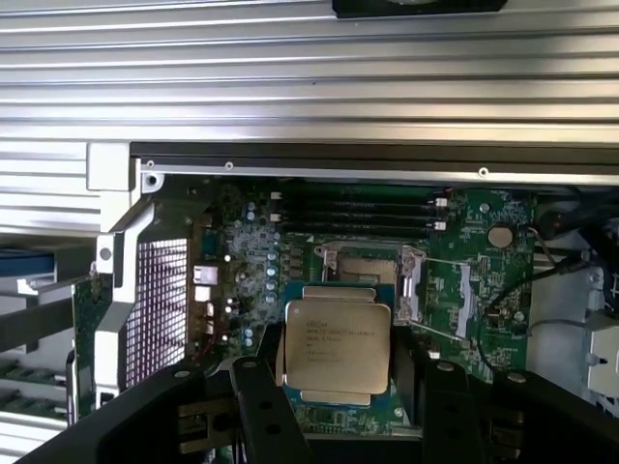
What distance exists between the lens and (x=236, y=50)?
396mm

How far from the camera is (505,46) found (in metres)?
0.351

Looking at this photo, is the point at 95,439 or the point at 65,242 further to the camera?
the point at 65,242

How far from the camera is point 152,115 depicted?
41.2cm

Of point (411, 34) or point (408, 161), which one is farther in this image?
point (411, 34)

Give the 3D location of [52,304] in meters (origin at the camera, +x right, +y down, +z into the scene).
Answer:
(-0.248, 0.067, 0.365)

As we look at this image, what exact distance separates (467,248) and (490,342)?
0.287 feet

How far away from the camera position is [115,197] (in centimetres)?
23.4

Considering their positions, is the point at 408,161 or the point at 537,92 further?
the point at 537,92

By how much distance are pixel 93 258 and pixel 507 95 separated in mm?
465

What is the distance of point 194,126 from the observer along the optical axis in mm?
405

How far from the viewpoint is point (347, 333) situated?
0.140 meters

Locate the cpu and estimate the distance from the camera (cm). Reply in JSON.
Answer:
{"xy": [335, 351], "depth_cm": 14.0}

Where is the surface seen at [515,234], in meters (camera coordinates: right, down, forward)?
(0.183, -0.002, 0.334)

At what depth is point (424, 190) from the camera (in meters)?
0.344

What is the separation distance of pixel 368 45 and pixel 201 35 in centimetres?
17.8

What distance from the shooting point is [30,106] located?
0.438 metres

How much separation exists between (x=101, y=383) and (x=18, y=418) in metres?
0.330

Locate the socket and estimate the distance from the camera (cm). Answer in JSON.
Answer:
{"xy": [371, 275], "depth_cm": 35.5}

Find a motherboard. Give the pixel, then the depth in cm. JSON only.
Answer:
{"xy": [484, 267], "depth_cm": 34.0}
